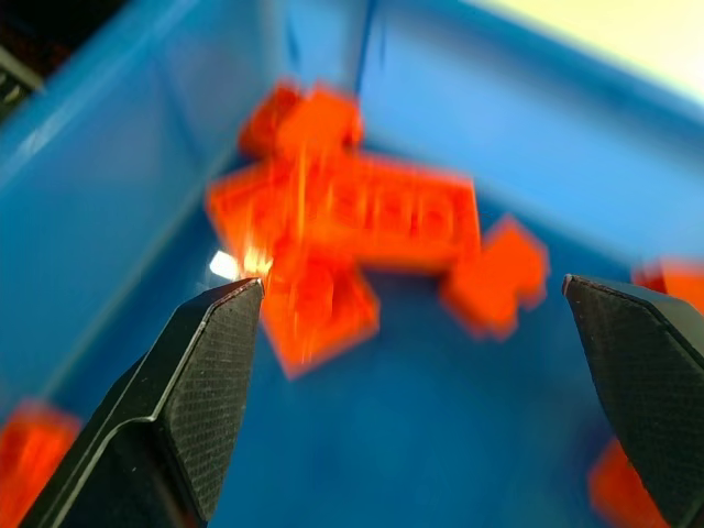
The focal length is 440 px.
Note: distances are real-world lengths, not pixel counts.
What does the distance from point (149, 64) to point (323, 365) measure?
0.103 meters

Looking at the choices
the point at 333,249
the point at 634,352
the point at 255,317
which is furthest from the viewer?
the point at 333,249

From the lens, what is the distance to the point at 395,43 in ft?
0.486

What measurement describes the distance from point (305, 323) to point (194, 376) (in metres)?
0.070

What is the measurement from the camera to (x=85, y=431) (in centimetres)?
5.6

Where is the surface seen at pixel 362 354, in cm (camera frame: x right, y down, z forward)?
(0.5, 2.9, 14.0)

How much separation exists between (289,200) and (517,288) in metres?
0.082

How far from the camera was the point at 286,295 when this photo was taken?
0.136 m

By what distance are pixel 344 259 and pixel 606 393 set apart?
8.3cm

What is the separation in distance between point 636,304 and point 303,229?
0.093 m

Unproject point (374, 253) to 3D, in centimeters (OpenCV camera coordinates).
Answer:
(0.9, -0.3, 14.3)

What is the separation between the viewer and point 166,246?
0.150 meters

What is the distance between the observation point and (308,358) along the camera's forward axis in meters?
0.132

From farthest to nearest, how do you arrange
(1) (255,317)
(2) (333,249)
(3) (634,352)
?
1. (2) (333,249)
2. (1) (255,317)
3. (3) (634,352)

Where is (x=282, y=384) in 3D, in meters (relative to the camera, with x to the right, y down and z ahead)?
(-0.020, 0.037, 0.134)

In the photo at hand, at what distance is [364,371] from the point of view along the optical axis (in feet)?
0.456

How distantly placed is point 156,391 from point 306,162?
107mm

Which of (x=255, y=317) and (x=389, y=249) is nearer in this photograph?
(x=255, y=317)

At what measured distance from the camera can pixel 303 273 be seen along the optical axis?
0.454ft

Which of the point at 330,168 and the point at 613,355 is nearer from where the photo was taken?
the point at 613,355

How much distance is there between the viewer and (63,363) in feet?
0.439

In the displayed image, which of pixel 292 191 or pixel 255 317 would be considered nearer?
pixel 255 317

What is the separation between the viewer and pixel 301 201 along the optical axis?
14.4cm
